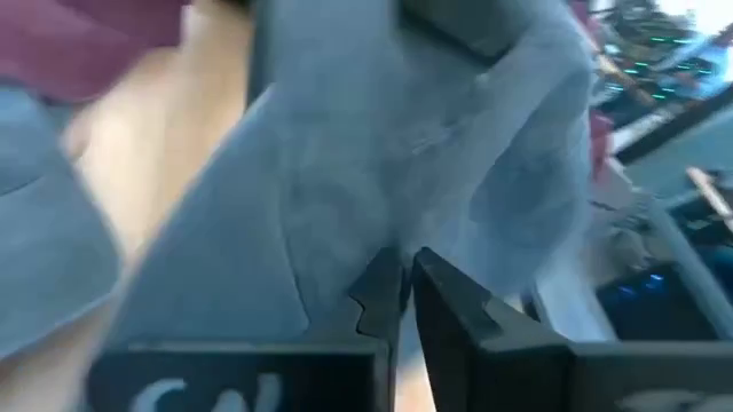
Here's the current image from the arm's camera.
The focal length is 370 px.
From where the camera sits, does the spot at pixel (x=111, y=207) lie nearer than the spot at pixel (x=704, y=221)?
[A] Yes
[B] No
A
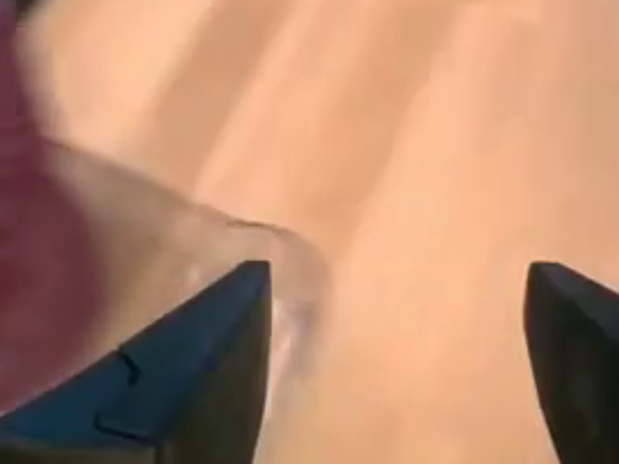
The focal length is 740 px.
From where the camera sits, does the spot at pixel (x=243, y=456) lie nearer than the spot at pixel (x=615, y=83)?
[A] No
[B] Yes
B
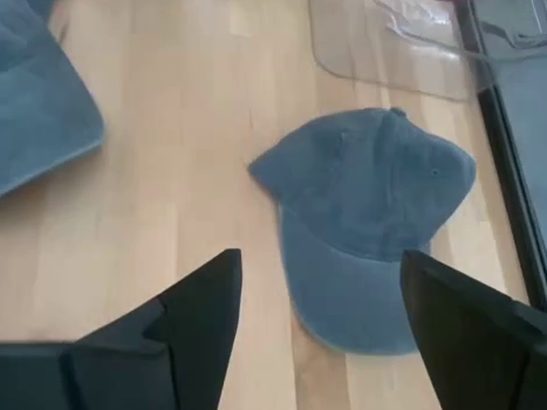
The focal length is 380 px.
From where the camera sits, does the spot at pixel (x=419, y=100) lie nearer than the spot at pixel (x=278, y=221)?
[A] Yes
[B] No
B
